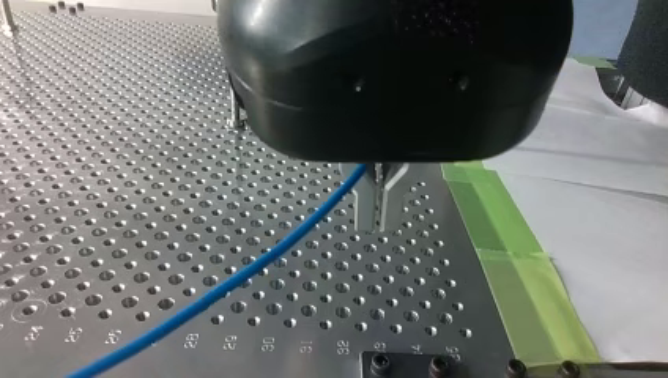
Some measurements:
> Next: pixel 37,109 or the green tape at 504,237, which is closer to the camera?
the green tape at 504,237
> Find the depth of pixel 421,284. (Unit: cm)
about 30.9 centimetres
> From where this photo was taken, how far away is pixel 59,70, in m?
about 0.541 metres
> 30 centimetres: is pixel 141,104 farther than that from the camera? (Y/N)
Y
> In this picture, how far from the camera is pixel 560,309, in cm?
about 29.7 centimetres
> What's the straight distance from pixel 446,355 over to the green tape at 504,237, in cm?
about 12.8 centimetres
